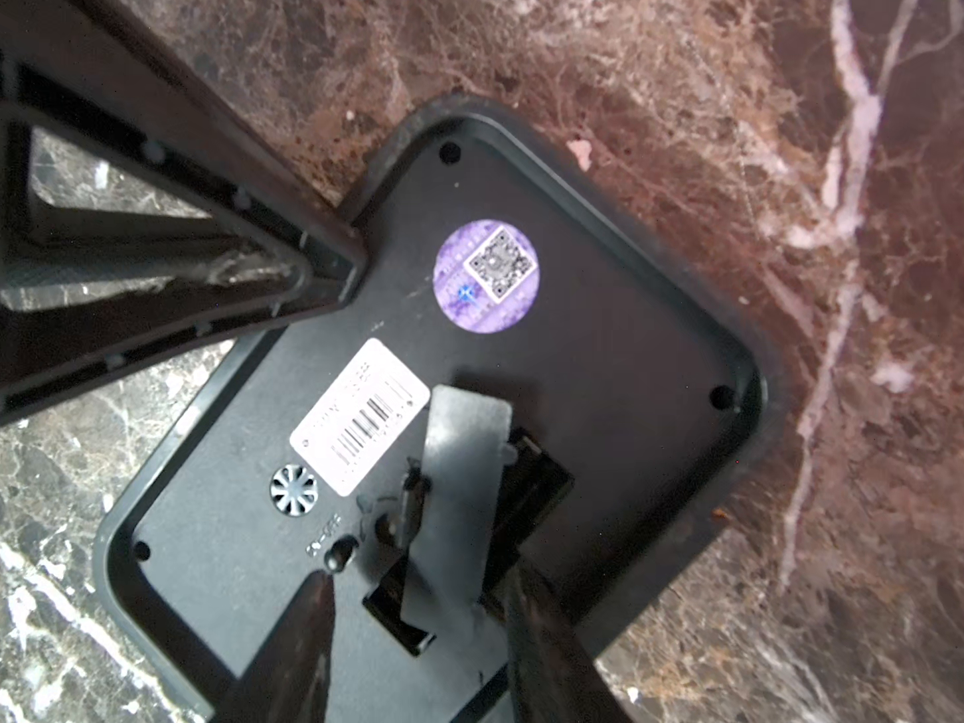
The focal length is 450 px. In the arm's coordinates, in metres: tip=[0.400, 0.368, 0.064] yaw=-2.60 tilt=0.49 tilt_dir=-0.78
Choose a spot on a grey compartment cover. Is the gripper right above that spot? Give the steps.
Grey compartment cover: at (463, 478)
Spot straight below the gripper: (421, 577)
Offset right in the image ≈ 0.008 m
Offset up in the image ≈ 0.022 m
Image right, in the arm's axes = (cos(yaw), sin(yaw)) = (cos(-2.60), sin(-2.60)) = (-0.857, -0.516)
Image up, in the arm's axes = (-sin(yaw), cos(yaw)) = (0.516, -0.857)
Move = offset right × image right + offset up × image up = 0.008 × (-0.857, -0.516) + 0.022 × (0.516, -0.857) = (0.004, -0.023) m
New position = tip + move = (0.400, 0.368) + (0.004, -0.023) = (0.404, 0.345) m
Distance to move = √(0.004² + (-0.023)²) = 0.023 m
Lined up (within 0.02 m)? 0.023 ≥ 0.02, so no
